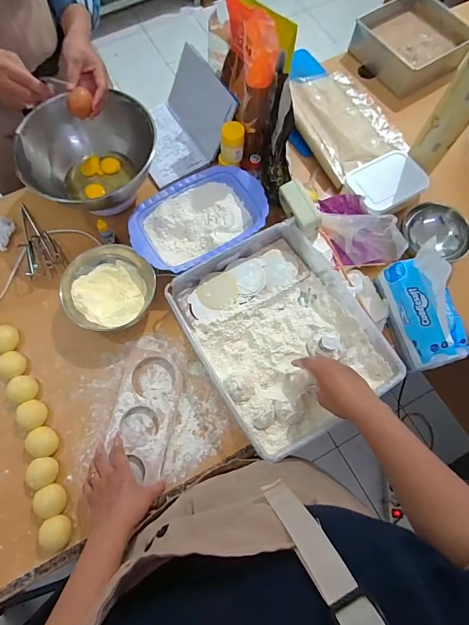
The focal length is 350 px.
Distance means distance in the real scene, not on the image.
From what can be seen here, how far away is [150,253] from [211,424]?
336 millimetres

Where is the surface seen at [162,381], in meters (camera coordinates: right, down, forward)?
(-0.135, 0.129, 0.634)

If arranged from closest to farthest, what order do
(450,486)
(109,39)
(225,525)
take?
1. (225,525)
2. (450,486)
3. (109,39)

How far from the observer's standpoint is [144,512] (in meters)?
0.495

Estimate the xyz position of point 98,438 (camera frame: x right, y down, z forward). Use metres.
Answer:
(-0.241, 0.223, 0.591)

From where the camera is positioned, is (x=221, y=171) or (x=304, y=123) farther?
(x=304, y=123)

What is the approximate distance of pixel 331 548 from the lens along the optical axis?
20.9 cm

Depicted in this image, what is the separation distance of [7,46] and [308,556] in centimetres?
85.0

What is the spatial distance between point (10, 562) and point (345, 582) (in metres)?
0.601

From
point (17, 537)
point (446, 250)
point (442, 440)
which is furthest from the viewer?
point (442, 440)

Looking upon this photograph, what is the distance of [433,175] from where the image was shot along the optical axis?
85.1 cm

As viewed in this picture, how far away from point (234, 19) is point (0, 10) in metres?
0.388

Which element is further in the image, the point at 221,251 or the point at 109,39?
the point at 109,39

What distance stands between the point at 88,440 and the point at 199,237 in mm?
436

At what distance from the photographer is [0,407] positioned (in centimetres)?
60.2

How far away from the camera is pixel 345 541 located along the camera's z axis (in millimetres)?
216

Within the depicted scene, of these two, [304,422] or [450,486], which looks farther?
[304,422]

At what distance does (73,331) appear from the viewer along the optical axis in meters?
0.658

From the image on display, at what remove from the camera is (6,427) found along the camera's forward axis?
0.589 meters

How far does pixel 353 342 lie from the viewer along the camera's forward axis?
0.641 meters

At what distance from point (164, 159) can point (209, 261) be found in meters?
0.318

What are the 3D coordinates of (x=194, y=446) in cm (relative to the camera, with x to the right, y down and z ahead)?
(-7.1, 23.5, 59.1)

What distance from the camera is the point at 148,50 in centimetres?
217.5
